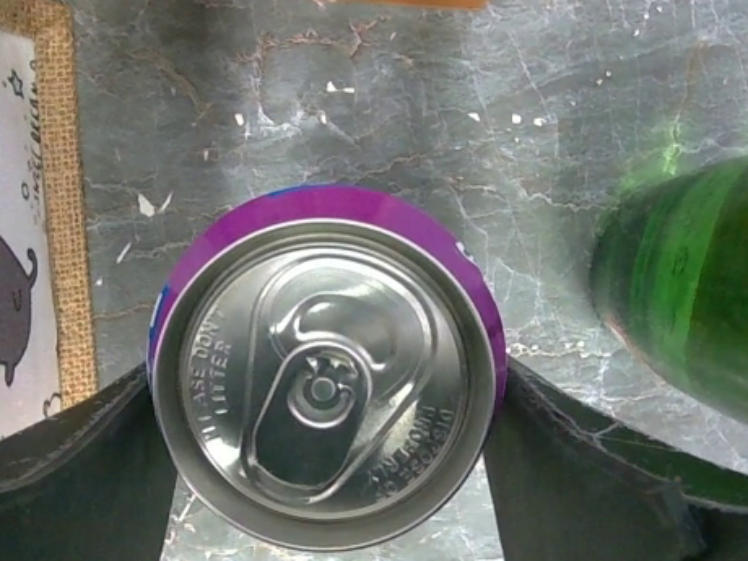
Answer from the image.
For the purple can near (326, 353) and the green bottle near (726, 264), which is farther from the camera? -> The green bottle.
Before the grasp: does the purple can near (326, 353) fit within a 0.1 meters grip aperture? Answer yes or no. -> Yes.
